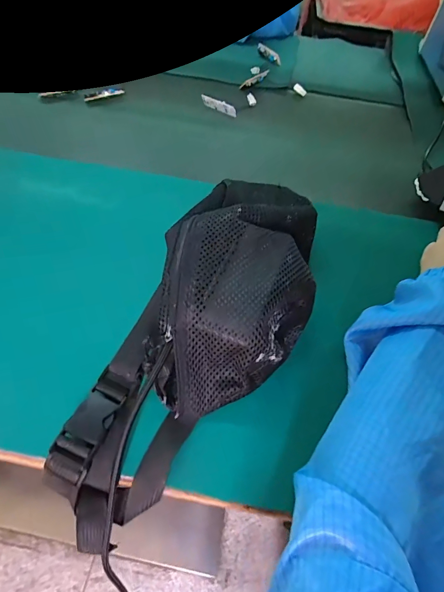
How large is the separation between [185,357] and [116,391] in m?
0.068

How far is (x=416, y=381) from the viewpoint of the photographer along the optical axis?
24.2 centimetres

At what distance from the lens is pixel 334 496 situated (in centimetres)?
19.6

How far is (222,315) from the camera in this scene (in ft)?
0.870

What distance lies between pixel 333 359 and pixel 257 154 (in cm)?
36.3

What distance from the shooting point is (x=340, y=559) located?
6.93 inches

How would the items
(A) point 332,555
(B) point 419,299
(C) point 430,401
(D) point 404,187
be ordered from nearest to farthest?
(A) point 332,555
(C) point 430,401
(B) point 419,299
(D) point 404,187

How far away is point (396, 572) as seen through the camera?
6.77 inches

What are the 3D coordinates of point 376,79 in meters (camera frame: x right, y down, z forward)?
(0.339, -0.475, 0.737)

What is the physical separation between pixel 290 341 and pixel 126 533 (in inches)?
31.66

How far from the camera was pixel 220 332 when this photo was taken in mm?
266

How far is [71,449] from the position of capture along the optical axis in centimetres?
24.4

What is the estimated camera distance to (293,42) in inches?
30.16

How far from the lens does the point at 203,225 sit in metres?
0.285

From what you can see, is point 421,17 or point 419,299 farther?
point 421,17

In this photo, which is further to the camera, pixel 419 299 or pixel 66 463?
pixel 419 299

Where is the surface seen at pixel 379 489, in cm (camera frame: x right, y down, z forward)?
(9.3, 11.4, 19.8)

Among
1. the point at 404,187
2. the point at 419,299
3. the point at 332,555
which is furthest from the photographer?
the point at 404,187

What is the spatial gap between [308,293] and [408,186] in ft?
0.916

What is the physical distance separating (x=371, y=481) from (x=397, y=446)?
1.22 inches

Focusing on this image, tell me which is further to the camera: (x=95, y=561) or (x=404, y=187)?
(x=95, y=561)

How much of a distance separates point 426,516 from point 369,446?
61 mm

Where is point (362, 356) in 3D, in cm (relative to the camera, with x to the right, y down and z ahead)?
(12.8, 5.5, 30.5)
